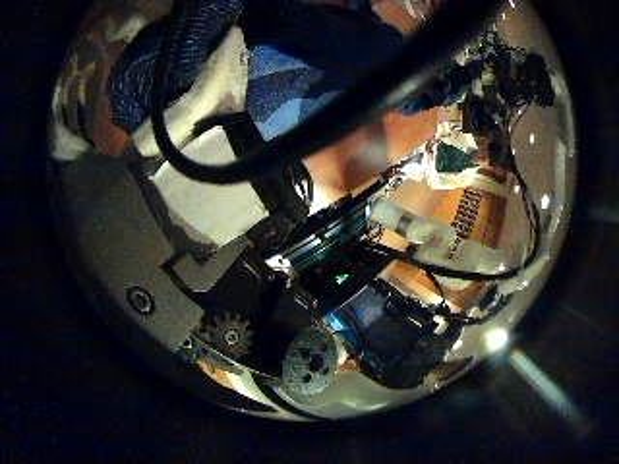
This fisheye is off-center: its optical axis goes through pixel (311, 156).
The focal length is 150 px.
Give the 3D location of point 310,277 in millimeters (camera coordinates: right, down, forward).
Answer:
(-5, 450, 445)

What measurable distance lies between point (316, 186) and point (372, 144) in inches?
7.49

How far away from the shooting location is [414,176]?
96.1 cm

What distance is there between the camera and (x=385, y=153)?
41.3cm

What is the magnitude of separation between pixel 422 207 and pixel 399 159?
12.363ft

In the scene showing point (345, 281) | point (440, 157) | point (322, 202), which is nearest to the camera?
point (322, 202)

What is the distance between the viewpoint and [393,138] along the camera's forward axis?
16.53 inches

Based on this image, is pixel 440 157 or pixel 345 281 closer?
pixel 345 281

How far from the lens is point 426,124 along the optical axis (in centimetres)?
54.9

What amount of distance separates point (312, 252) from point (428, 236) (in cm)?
37.0

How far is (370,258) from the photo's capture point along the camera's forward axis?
45.8cm

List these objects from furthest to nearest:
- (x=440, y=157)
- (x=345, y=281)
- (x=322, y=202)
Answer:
(x=440, y=157) → (x=345, y=281) → (x=322, y=202)

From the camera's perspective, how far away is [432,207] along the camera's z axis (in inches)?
137.54

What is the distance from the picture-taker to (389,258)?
16.25 inches

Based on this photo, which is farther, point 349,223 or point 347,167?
point 349,223

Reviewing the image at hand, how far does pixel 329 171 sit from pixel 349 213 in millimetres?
235

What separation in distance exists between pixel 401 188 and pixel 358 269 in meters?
2.101

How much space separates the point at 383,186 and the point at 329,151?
0.357m

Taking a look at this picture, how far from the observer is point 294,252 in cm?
38.3

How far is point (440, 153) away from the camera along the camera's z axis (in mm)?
942

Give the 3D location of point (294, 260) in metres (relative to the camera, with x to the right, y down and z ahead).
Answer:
(-0.052, 0.319, 0.390)

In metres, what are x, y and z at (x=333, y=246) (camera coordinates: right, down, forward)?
(0.078, 0.320, 0.467)
